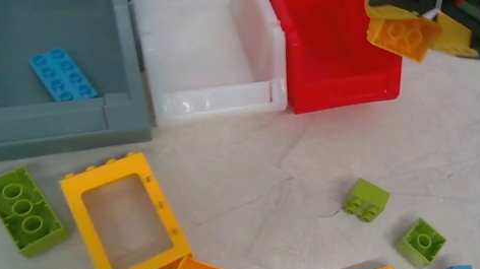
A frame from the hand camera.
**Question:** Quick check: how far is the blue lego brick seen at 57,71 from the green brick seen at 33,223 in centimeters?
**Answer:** 14 cm

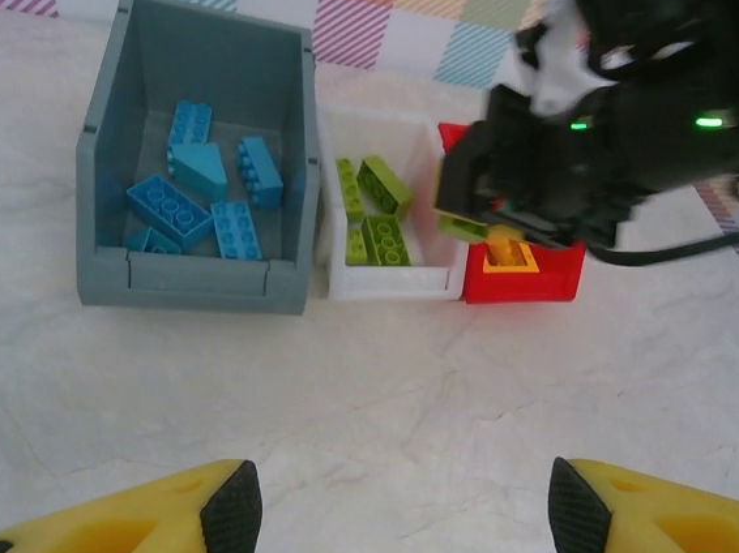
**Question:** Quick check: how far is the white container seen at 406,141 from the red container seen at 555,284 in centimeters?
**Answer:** 20 cm

